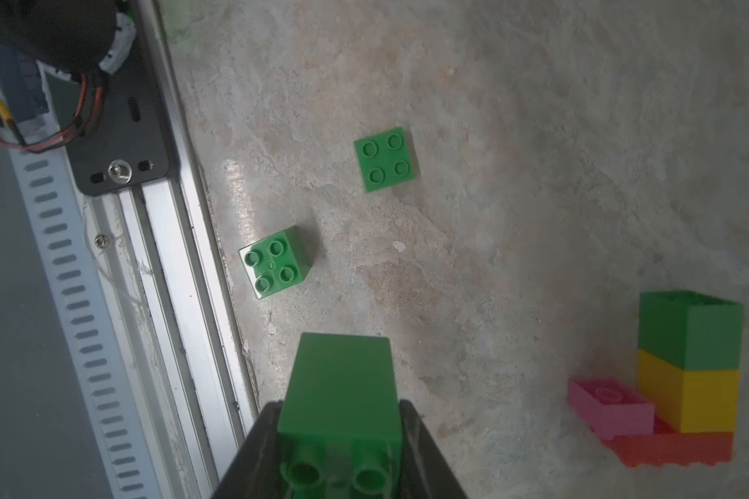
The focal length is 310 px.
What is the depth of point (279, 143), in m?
0.228
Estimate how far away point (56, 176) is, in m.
0.234
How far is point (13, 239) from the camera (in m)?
0.239
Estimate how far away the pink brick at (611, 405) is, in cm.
19.8
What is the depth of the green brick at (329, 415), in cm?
7.8
